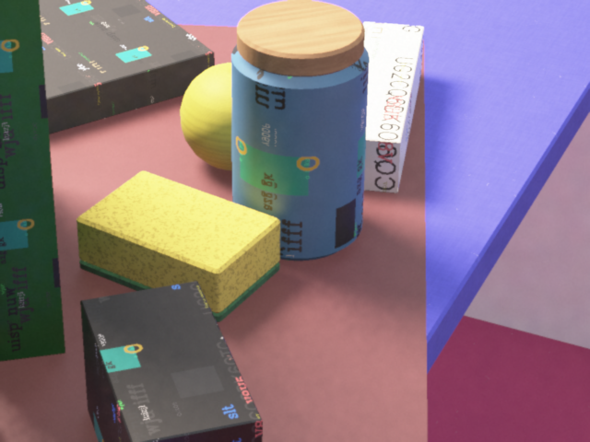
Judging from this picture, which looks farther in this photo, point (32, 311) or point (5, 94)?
point (32, 311)

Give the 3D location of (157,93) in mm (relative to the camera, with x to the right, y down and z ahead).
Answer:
(-99, -92, 1207)

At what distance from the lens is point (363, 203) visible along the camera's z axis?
3.616 ft

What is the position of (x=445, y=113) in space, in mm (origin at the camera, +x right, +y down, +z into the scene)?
(108, -77, 1206)

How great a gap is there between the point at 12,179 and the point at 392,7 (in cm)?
53.3

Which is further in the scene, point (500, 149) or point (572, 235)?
point (572, 235)

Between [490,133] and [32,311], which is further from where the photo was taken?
[490,133]

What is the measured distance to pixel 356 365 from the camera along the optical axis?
958 mm

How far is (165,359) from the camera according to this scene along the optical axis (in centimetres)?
83.8

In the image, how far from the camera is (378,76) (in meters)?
1.166

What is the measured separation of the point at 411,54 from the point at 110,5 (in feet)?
0.798

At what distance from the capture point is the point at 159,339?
85.2cm

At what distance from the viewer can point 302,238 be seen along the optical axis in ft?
3.377

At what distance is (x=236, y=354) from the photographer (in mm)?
964

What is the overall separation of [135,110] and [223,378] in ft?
1.359

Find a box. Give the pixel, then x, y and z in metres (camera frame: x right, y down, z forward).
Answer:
(390, 100), at (0.065, -0.081, 1.137)

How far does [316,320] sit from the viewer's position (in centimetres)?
99.3

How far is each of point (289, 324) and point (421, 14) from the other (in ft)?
1.416
